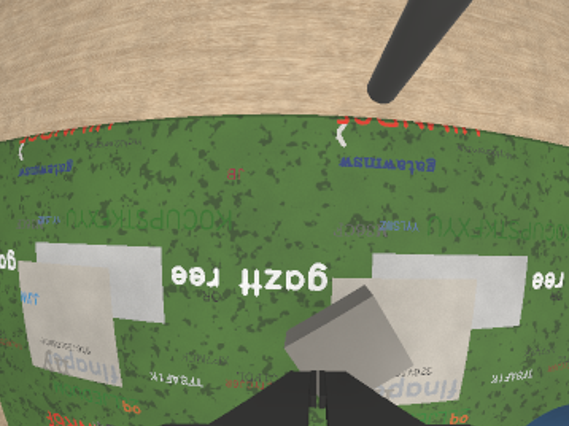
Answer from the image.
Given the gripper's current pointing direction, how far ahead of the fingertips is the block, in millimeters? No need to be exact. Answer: 16
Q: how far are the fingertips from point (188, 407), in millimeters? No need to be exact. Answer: 86
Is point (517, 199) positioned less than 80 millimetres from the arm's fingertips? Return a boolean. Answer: false
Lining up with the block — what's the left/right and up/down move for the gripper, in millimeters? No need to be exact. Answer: 12 to the right and 8 up
